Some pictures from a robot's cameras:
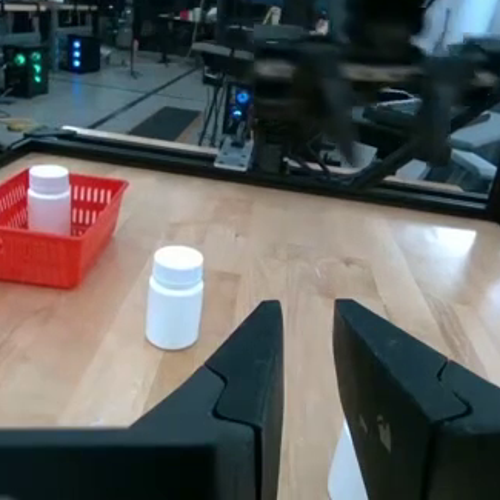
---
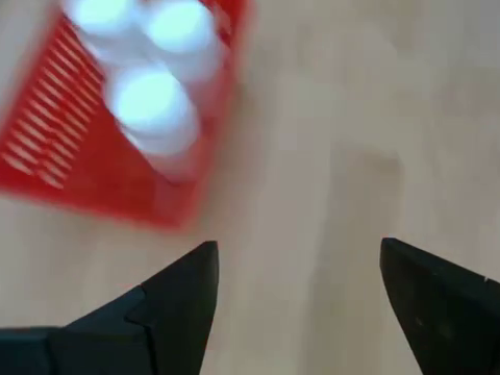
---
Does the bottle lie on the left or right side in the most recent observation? Left
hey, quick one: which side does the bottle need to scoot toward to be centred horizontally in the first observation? Right
